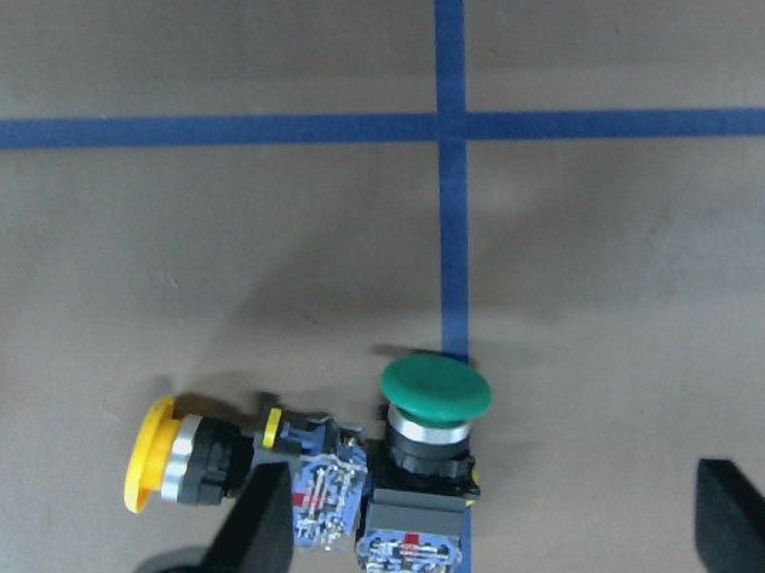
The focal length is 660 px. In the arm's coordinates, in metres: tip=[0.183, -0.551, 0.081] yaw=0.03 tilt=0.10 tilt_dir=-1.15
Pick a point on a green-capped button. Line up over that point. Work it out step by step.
Green-capped button: at (434, 388)
Spot straight below the gripper: (470, 343)
Offset right in the picture ≈ -0.013 m
Offset up in the picture ≈ -0.006 m
Picture right, in the arm's axes = (cos(yaw), sin(yaw)) = (cos(0.03), sin(0.03)) = (1.000, 0.030)
Picture up, in the arm's axes = (-sin(yaw), cos(yaw)) = (-0.030, 1.000)
Move = offset right * picture right + offset up * picture up = -0.013 * (1.000, 0.030) + (-0.006) * (-0.030, 1.000) = (-0.013, -0.006) m
New position = tip + move = (0.183, -0.551) + (-0.013, -0.006) = (0.170, -0.557) m
Distance to move = sqrt((-0.013)^2 + (-0.006)^2) = 0.014 m
Lined up already (within 0.02 m)? 0.014 < 0.02, so yes
